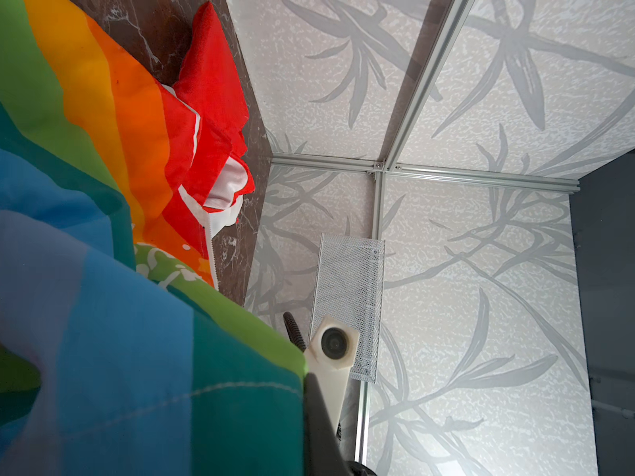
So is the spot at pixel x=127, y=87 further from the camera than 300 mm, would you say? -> no
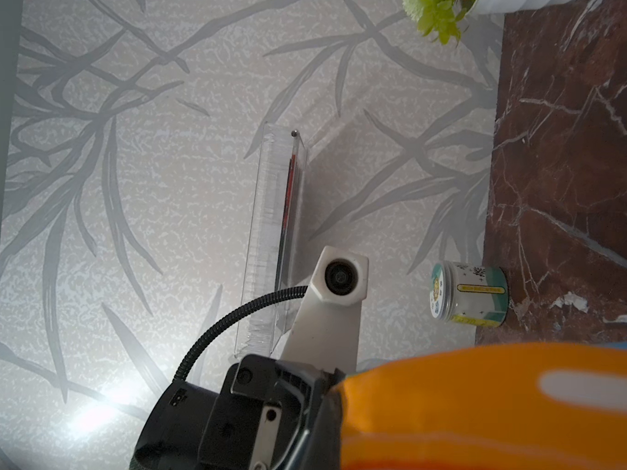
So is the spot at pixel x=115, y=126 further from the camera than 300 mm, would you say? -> yes
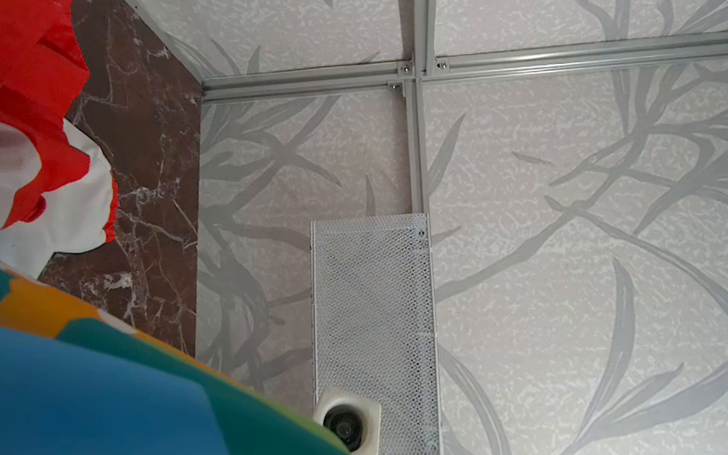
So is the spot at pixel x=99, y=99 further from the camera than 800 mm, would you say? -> no
